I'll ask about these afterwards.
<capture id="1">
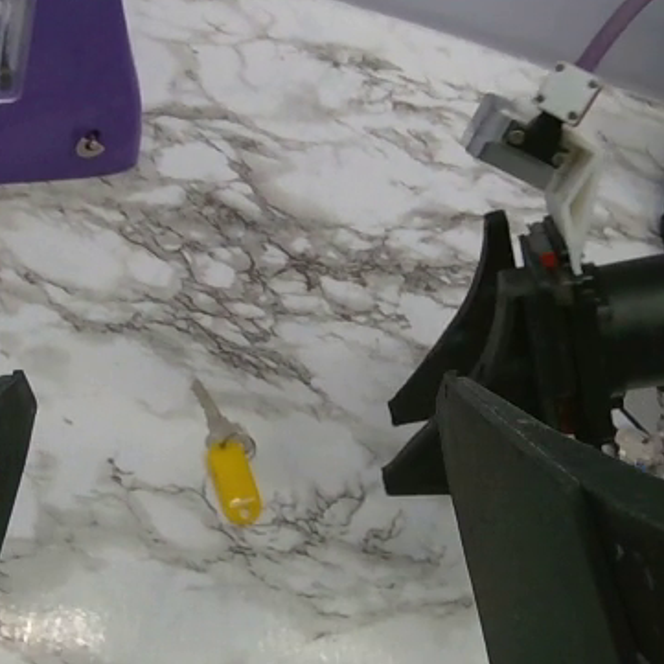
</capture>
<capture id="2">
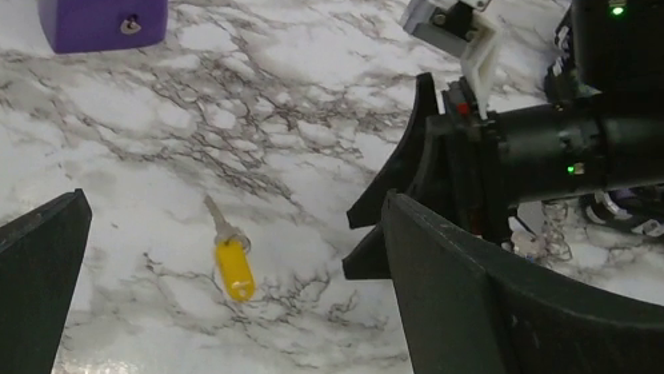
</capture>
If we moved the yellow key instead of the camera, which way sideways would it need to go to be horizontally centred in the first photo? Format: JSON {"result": "right"}
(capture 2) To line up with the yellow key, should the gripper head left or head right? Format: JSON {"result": "left"}
